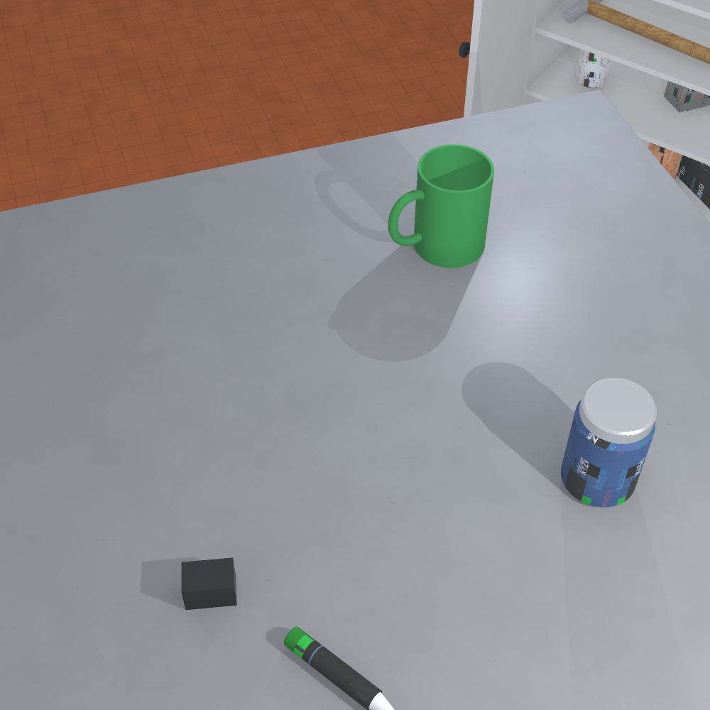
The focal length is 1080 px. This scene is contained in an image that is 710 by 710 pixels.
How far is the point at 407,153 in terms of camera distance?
1.250 meters

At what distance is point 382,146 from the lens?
49.52 inches

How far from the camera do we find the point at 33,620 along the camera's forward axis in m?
0.856

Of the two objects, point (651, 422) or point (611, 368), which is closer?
point (651, 422)

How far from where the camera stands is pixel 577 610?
2.829ft

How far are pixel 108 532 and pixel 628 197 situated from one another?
2.203 feet

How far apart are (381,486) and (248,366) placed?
187 mm

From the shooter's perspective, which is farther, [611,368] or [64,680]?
[611,368]

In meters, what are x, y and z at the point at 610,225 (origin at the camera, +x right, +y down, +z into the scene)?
(0.277, -0.140, 1.167)

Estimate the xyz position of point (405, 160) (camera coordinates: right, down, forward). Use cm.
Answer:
(5.8, -22.4, 124.0)

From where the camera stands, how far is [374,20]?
2572 millimetres

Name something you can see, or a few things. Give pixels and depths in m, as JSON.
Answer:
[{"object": "mug", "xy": [447, 212], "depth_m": 1.067}]

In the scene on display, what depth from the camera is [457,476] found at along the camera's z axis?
94.8 centimetres

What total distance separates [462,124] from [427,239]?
0.244 m

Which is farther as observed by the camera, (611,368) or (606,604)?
(611,368)

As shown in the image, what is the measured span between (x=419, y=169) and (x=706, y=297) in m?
0.320

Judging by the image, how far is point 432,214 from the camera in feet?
3.540

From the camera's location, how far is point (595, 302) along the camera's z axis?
3.577 ft
